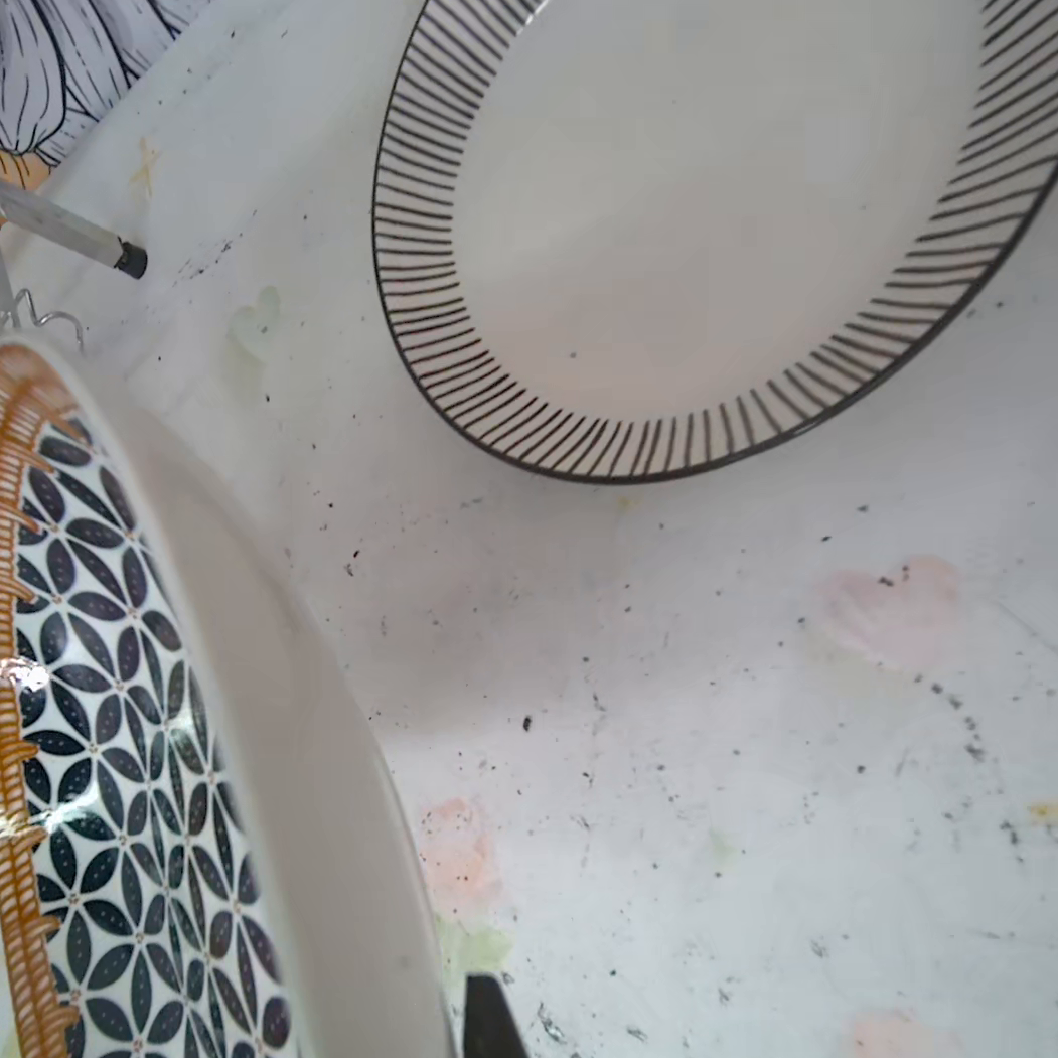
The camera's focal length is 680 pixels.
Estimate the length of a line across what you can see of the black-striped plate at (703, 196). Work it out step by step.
Real size ≈ 19.2 cm
Edge pixels: (373, 235), (1021, 235)
Size in pixels = 1021 − 373 = 648 px
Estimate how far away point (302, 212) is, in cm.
32.4
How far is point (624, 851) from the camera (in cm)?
24.3
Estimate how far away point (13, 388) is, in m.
0.13
